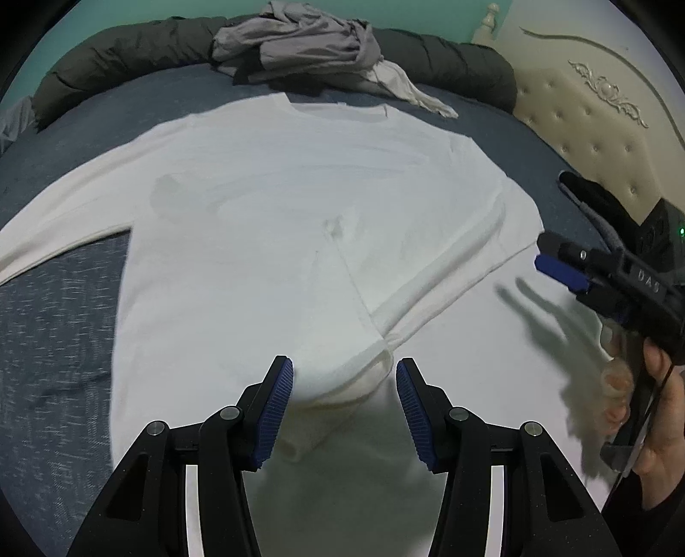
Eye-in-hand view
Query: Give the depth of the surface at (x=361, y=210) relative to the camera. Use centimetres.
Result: 21.8
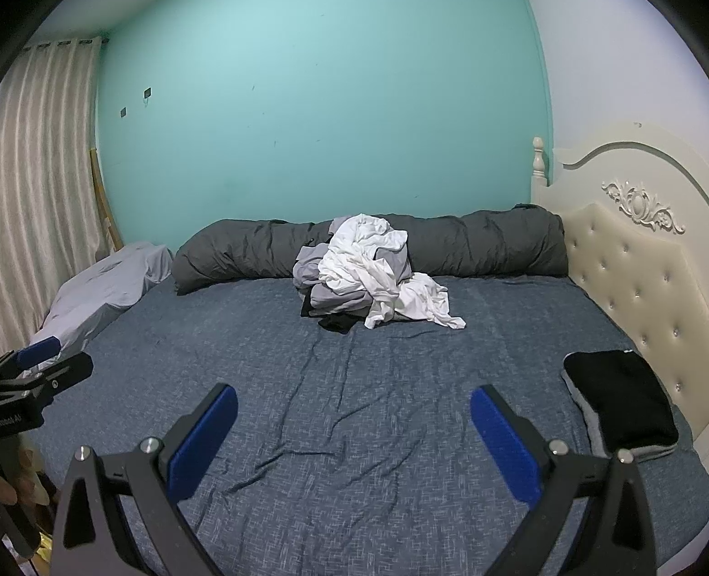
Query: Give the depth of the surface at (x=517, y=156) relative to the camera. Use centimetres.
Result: 107.7
